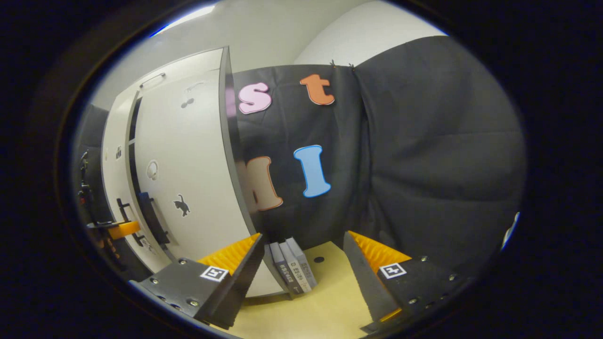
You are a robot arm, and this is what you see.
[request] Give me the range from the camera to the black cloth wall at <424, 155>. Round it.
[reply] 56 cm
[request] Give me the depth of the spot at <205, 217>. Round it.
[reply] 28 cm
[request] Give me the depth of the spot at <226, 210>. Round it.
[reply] 30 cm
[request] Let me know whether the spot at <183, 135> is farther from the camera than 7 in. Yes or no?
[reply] Yes
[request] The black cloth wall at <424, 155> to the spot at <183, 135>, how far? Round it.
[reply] 92 cm
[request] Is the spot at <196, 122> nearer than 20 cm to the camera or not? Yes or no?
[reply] No
